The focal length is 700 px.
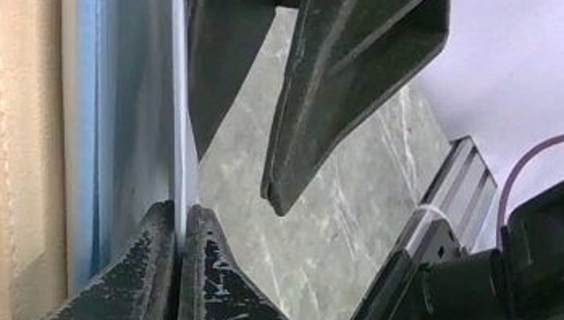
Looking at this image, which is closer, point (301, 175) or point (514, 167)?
point (301, 175)

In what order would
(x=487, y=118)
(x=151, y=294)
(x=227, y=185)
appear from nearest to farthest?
(x=151, y=294) → (x=227, y=185) → (x=487, y=118)

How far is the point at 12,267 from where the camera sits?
108 mm

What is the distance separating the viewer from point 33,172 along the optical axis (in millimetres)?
110

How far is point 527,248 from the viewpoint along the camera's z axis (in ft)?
1.584

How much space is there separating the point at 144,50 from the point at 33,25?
31 mm

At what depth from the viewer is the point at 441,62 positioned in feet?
2.552

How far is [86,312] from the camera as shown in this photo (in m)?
0.086

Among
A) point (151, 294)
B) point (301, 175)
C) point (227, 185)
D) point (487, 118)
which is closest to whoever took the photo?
point (151, 294)

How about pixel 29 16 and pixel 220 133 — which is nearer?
pixel 29 16

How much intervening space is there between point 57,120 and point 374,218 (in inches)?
17.78

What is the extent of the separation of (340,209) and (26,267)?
40.9cm

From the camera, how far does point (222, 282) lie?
99 millimetres

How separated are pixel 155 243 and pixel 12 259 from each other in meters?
0.023

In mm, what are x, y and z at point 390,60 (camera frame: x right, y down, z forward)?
(30, -29, 203)

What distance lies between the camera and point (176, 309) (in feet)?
0.312

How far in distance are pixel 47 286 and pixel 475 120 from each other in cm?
72.6

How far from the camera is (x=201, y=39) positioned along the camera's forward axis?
18.6 centimetres

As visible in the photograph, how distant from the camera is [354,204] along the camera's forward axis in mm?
531

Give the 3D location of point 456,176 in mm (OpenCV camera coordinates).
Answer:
(172, 16, 718)

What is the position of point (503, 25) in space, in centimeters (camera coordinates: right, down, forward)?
(22.5, -13.9, 73.7)

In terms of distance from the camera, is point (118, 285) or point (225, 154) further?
point (225, 154)

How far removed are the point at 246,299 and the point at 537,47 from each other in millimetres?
705
